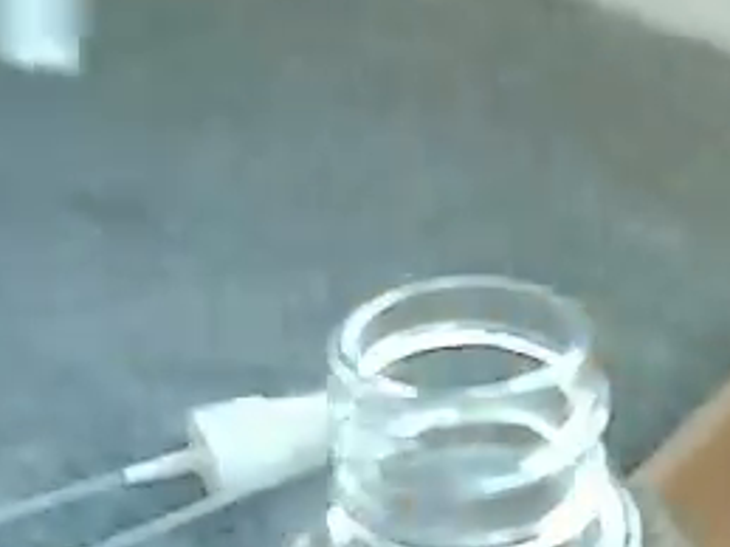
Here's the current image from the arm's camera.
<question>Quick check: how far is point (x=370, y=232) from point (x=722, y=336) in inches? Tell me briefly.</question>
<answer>They're about 4.3 inches apart.</answer>
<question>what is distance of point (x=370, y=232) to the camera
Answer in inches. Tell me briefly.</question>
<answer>Its depth is about 15.0 inches.</answer>
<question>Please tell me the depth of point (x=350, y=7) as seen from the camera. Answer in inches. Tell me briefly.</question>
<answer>The camera is 18.8 inches from point (x=350, y=7).</answer>
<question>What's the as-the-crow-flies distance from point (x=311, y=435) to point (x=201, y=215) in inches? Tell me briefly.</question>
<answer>I get 4.1 inches.</answer>
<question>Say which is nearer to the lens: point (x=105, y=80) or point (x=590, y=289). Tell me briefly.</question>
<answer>It's point (x=590, y=289).</answer>
